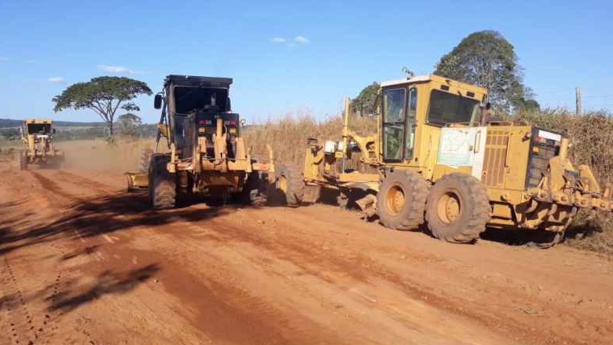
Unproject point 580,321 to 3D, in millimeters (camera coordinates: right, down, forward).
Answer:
(2608, 1414, 4724)

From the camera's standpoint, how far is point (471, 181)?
794 centimetres

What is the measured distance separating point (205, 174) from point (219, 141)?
2.50ft

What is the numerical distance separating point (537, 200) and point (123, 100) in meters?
42.9

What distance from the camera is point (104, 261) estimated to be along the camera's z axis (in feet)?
21.2

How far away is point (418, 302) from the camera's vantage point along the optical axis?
503 cm

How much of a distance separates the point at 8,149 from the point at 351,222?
50.9 m

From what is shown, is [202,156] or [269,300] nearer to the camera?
[269,300]

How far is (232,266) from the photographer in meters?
6.23

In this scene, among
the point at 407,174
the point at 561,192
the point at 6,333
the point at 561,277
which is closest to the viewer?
the point at 6,333

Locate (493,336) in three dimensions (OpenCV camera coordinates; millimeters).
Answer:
(1603, 1411, 4256)

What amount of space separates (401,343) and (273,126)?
52.7ft

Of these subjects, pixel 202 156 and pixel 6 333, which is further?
pixel 202 156

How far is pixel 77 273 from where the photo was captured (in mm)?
5908

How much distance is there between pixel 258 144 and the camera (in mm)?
20124

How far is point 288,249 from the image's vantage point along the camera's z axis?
23.5 feet

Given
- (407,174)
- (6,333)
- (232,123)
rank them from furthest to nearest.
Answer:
(232,123) > (407,174) > (6,333)

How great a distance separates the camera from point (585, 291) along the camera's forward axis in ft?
18.5

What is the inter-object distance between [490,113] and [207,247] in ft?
21.9

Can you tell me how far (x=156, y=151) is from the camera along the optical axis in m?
13.7

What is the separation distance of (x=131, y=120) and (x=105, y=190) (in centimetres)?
2971

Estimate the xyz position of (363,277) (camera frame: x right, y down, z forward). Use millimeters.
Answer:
(671, 1241, 5814)
